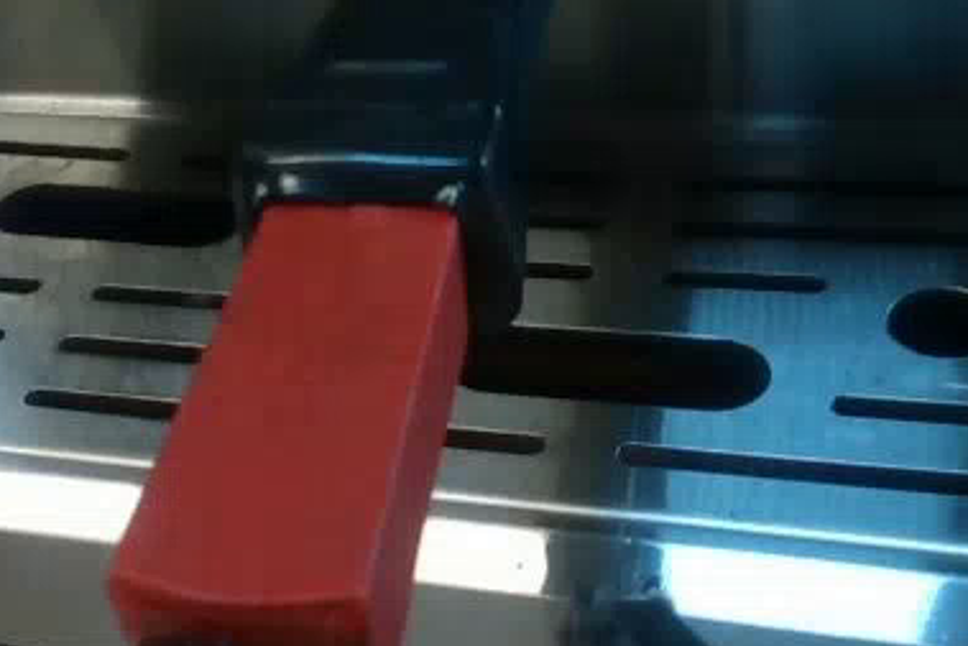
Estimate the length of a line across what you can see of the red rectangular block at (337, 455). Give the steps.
Physical span ≈ 2.3 cm
Opposite edges: (174, 419), (433, 477)
Span in pixels = √((433 − 174)² + (477 − 419)²) = 265 px
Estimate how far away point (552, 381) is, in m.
0.281
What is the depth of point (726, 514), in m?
0.245
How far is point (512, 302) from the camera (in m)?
0.161
